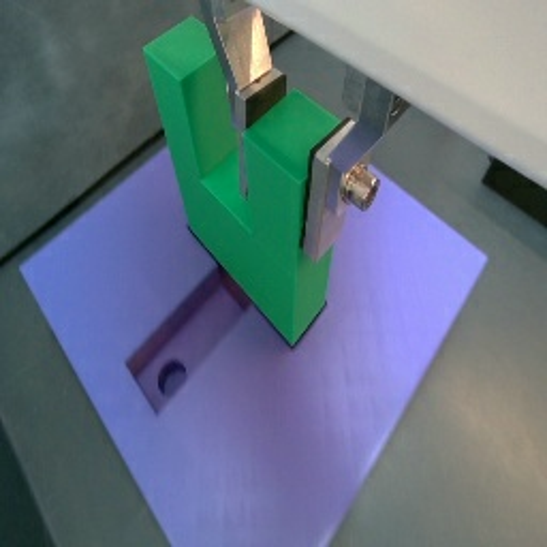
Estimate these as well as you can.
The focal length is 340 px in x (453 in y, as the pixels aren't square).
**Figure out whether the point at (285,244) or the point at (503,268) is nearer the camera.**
Of the two, the point at (503,268) and the point at (285,244), the one nearest the camera is the point at (285,244).

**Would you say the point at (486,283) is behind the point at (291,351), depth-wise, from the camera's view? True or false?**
true

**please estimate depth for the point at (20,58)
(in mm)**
The distance from the camera to the point at (20,58) comes out to 289 millimeters.

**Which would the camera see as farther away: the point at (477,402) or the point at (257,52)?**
Checking the point at (477,402) against the point at (257,52), the farther from the camera turns out to be the point at (477,402).

